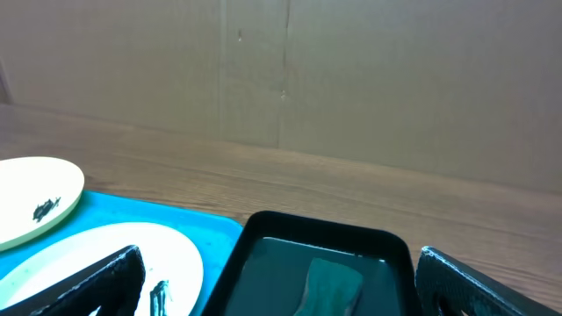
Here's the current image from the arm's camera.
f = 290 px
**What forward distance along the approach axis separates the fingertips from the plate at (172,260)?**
approximately 17.1 cm

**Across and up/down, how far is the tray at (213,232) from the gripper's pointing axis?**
8.7 cm to the left and 17.7 cm down

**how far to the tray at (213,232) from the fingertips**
approximately 30.3 cm

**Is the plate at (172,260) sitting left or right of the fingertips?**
left

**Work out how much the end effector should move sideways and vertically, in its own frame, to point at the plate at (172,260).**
12.1 cm to the left and 16.9 cm down

